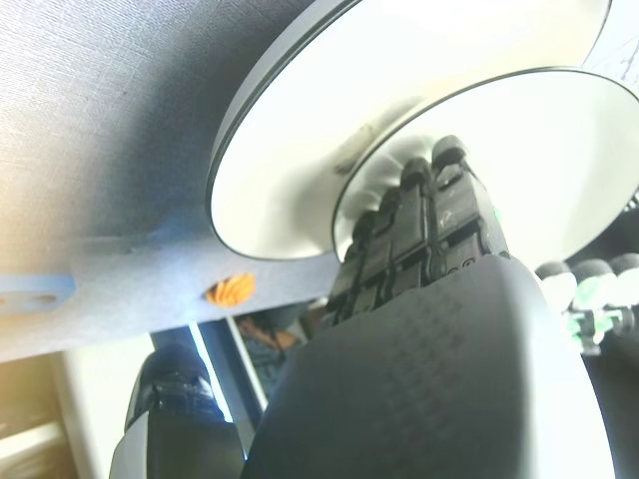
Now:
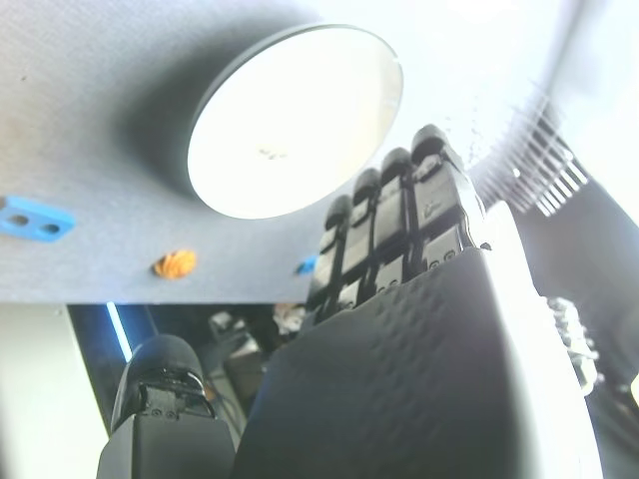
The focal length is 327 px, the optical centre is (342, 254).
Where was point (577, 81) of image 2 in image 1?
out of view
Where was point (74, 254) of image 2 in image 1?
[98, 305]
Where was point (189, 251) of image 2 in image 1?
[246, 274]
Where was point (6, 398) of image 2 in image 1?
[82, 399]
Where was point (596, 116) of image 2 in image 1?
out of view
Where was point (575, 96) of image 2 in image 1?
out of view
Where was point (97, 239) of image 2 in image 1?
[122, 288]
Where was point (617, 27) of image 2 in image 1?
out of view
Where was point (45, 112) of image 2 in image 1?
out of view
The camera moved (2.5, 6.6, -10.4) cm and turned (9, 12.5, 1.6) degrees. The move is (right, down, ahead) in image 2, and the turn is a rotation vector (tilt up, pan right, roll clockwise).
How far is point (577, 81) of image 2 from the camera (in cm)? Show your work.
In image 1: out of view, so can't triangulate
Estimated depth ≈ 54.2 cm
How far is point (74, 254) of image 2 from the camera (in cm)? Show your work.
In image 1: (98, 305)
Lens distortion: small
Without the rotation = (98, 305) rotated by (-9, -12.5, -1.6) degrees = (-51, 389)
Parallax in y = 389 − 254 = 135 px
Pixels from centre = 389 − 254 = 135 px
Depth = (focal length × move down − pixels from centre × move ahead) ÷ parallax = (327 × 6.6 − 135 × (-10.4)) ÷ 135 = (2158.2 − (-1404)) ÷ 135 = 3562.2 ÷ 135 = 26.4 cm
